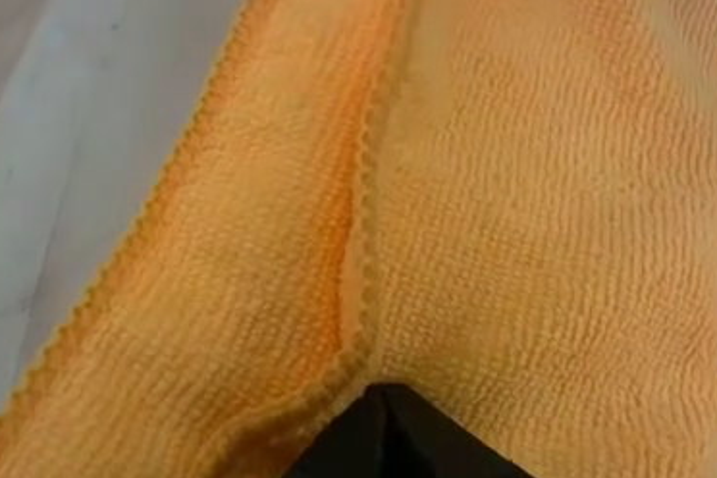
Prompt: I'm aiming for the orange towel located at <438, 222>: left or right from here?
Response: Relative to the gripper, the orange towel located at <438, 222> is on the right.

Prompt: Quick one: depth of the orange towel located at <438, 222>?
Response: The depth of the orange towel located at <438, 222> is 11 centimeters.

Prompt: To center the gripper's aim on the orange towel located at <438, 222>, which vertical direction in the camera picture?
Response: For the fingers to point right at the orange towel located at <438, 222>, the wrist-cam view says move up.

